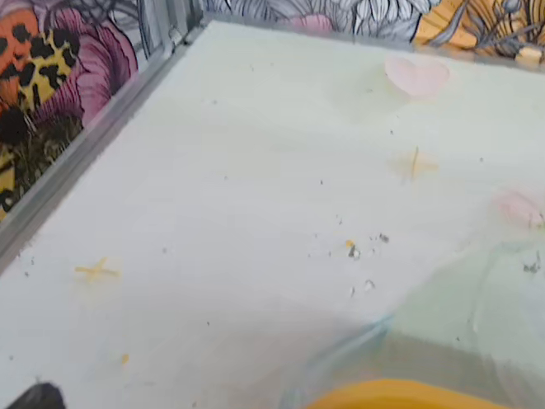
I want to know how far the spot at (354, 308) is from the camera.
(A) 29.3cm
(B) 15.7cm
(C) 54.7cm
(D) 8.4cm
(A) 29.3cm
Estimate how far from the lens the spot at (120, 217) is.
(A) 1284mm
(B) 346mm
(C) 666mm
(B) 346mm
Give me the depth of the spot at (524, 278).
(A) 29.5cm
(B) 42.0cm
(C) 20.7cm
(A) 29.5cm
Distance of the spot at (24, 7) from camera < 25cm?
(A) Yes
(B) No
(B) No
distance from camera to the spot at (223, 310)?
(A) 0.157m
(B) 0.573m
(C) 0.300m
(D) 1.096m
(C) 0.300m
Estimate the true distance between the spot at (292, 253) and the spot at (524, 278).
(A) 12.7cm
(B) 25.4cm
(A) 12.7cm
